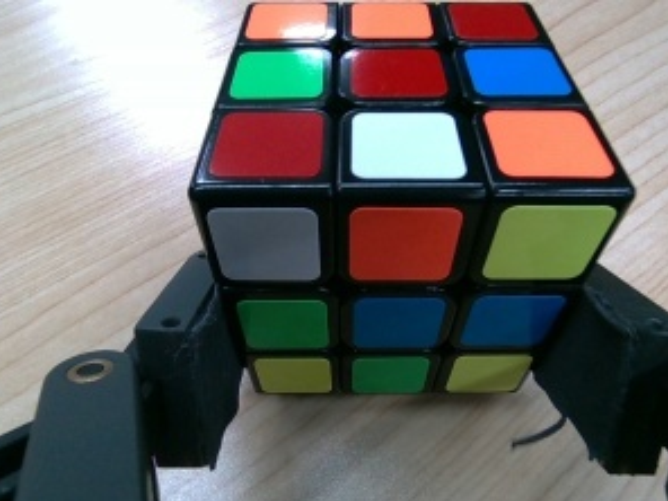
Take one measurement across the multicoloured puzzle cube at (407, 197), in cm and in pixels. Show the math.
Actual size ≈ 5.6 cm
Edge pixels: (190, 197), (630, 197)
Apparent size = 630 - 190 = 440 px
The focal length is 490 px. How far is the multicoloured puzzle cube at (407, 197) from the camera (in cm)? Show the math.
Distance from the camera = focal length × actual size / apparent size = 490 × 5.6 / 440 = 6.2 cm
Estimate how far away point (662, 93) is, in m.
0.157
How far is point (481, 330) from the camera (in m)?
0.081
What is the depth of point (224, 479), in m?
0.102
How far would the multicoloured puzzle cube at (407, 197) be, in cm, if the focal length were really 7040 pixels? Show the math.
Distance from the camera = focal length × actual size / apparent size = 7040 × 5.6 / 440 = 89.6 cm
